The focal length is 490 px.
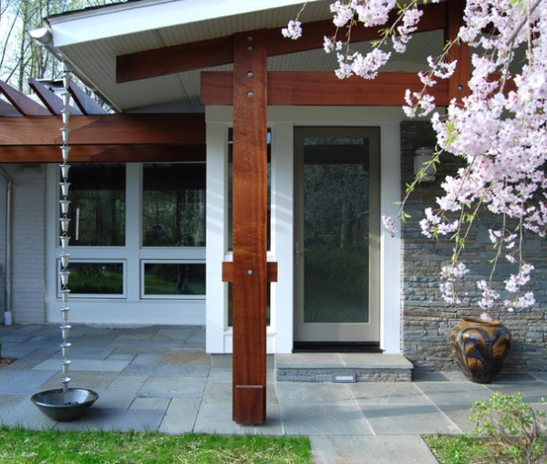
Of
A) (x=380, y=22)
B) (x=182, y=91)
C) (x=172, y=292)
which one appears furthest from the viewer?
(x=172, y=292)

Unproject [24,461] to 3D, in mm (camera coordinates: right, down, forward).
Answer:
(-1480, 1363, 2916)

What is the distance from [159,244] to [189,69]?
383 cm

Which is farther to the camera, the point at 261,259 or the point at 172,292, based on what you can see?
the point at 172,292

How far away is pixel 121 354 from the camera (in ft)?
17.6

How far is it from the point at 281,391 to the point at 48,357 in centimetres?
264

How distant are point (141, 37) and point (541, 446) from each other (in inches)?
143

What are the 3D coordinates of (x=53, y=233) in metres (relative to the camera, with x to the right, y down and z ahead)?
(-3.18, 0.03, 7.10)

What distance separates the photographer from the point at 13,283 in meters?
7.00

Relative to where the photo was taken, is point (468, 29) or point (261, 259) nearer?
point (468, 29)

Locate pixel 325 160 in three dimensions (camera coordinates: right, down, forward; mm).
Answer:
(519, -704, 4863)

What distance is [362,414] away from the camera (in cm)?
367

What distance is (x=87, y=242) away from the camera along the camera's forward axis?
7168mm

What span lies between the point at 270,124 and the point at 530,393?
10.9ft

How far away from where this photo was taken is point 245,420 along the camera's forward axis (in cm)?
340

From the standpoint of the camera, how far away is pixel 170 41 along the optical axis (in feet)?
11.9

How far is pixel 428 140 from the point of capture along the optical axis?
4688 millimetres

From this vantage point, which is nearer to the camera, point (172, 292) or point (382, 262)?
point (382, 262)

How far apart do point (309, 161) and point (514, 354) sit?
271cm

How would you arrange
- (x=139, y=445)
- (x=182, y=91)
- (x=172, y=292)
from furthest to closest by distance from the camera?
(x=172, y=292) → (x=182, y=91) → (x=139, y=445)

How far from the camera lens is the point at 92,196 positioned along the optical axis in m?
7.21

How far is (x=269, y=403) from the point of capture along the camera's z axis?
12.6 ft

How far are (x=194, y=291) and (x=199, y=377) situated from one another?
8.67ft
